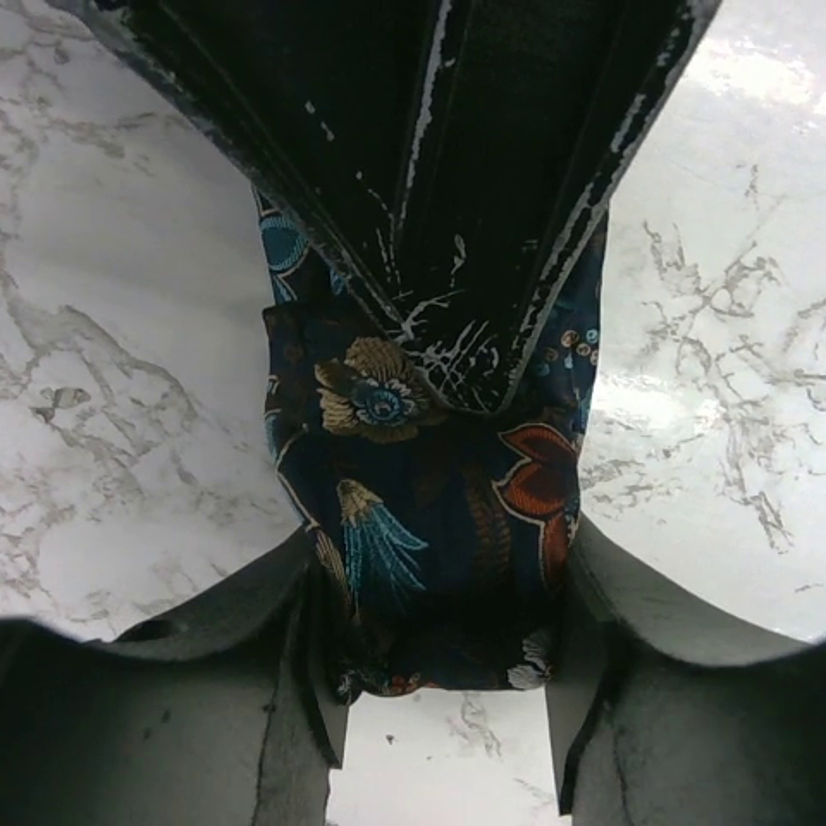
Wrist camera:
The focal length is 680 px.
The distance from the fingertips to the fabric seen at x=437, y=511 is 44 mm.
